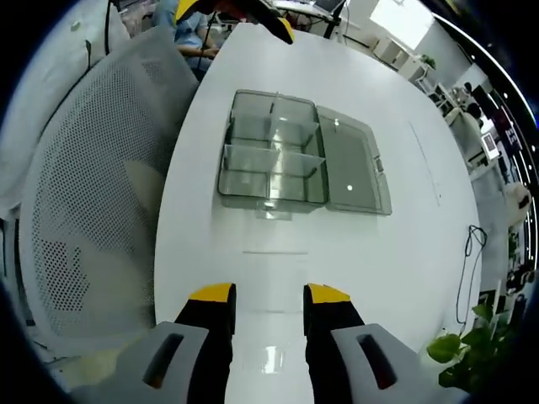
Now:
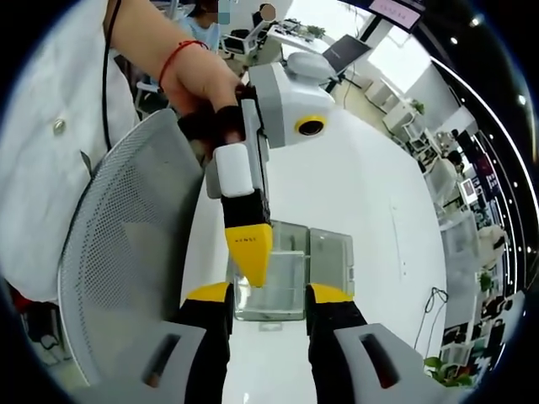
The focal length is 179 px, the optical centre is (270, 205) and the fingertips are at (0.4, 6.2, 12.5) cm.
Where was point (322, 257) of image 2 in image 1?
[337, 138]
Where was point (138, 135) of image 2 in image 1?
[132, 43]
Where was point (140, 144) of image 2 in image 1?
[132, 48]
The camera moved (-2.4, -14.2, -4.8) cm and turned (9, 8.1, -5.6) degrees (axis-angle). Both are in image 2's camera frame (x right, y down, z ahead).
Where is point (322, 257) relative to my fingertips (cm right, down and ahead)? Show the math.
Match in image 1: (337, 138)
Lens distortion: too large to triangulate
Depth ≈ 30.8 cm
Right of the camera ≈ 9.5 cm
Down from the camera ≈ 9.4 cm
Offset = (right, down, depth) − fingertips = (9.5, 9.4, 30.8) − (0.4, 6.2, 12.5) = (9.1, 3.2, 18.3) cm
Between the fingers? no
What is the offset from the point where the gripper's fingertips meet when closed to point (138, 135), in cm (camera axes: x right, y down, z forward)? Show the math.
Match in image 1: (132, 43)
Lens distortion: too large to triangulate
Depth ≈ 16.1 cm
Right of the camera ≈ -16.1 cm
Down from the camera ≈ -8.6 cm
Offset = (right, down, depth) − fingertips = (-16.1, -8.6, 16.1) − (0.4, 6.2, 12.5) = (-16.5, -14.8, 3.6) cm
Between the fingers? no
